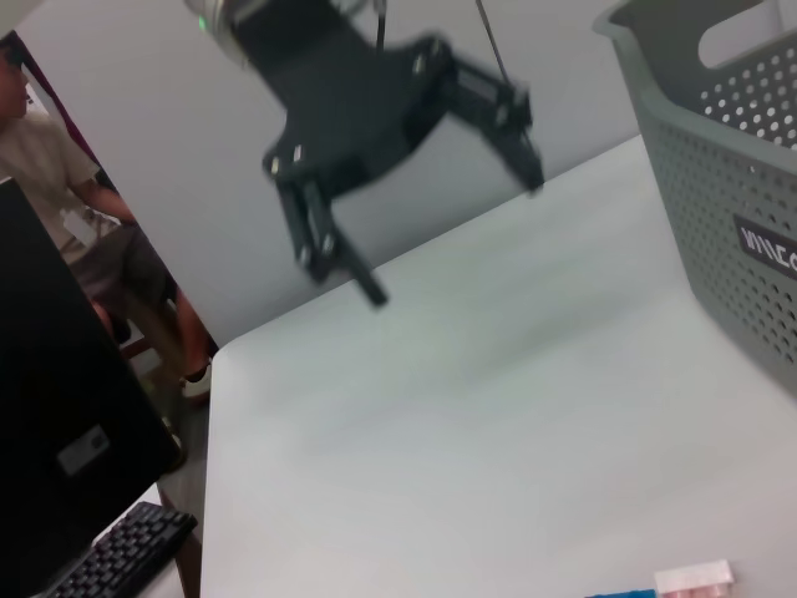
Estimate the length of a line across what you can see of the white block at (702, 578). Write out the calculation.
Physical size ~ 3.2 cm
Edges: (655, 578), (734, 578)
Apparent size = 734 - 655 = 79 px
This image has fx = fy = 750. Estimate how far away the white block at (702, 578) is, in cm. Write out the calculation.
Depth = focal length * physical size / apparent size = 750 * 3.2 / 79 = 30.4 cm
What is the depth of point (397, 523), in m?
0.442
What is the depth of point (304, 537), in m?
0.467
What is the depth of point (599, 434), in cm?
43.6
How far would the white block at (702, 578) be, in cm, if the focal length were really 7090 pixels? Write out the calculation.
Depth = focal length * physical size / apparent size = 7090 * 3.2 / 79 = 287.2 cm
